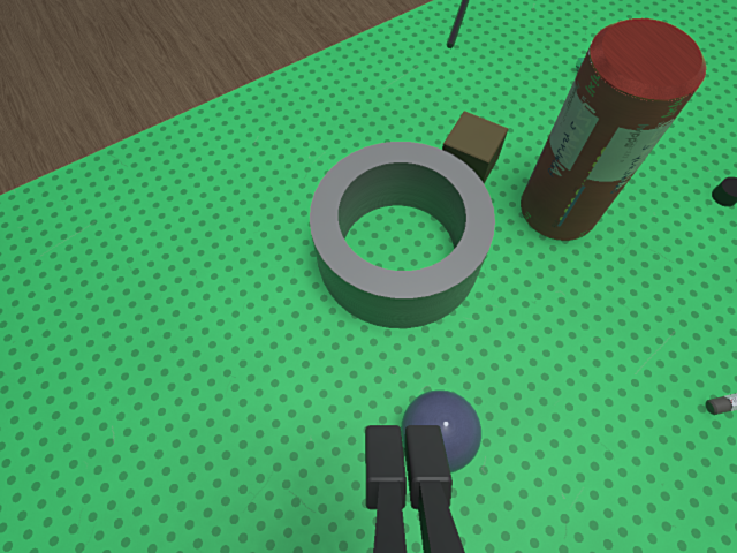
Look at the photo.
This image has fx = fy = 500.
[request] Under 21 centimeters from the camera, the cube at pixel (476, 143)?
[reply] no
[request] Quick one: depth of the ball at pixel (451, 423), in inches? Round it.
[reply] roughly 10 inches
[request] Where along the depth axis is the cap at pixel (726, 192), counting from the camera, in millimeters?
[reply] roughly 345 millimeters
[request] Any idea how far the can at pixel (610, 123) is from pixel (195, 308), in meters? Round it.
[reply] roughly 0.26 meters
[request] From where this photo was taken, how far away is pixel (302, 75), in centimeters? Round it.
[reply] roughly 41 centimeters
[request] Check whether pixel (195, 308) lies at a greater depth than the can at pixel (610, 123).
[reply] yes
